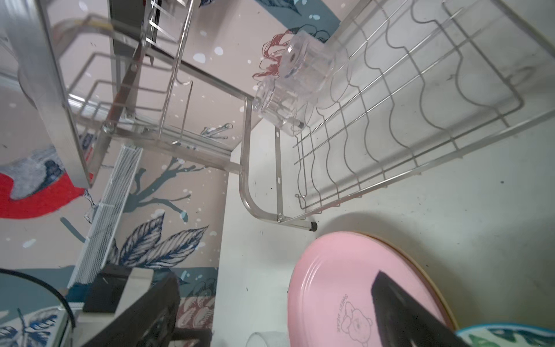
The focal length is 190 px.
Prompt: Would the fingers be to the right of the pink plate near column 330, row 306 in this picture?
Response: No

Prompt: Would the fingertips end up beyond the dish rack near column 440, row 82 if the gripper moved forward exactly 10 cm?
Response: No

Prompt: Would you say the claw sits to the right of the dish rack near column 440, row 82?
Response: No

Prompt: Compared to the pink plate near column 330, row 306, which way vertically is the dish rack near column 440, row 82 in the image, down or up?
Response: Up

